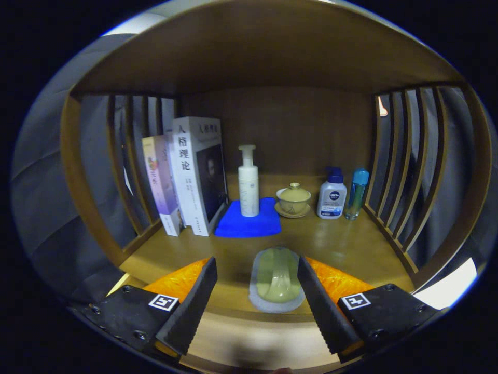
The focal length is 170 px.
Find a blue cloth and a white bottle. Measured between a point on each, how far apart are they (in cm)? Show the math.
Blue cloth: at (238, 226), depth ≈ 33.8 cm
White bottle: at (332, 194), depth ≈ 35.2 cm
Difference in the image plane ≈ 21.8 cm
Depth difference = 35.2 - 33.8 = 1.4 cm
Straight-line distance = √(difference in the image plane² + depth difference²) = √(21.8² + 1.4²) = 21.8 cm
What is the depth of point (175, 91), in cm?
30.2
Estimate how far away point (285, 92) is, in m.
0.35
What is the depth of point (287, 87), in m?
0.34
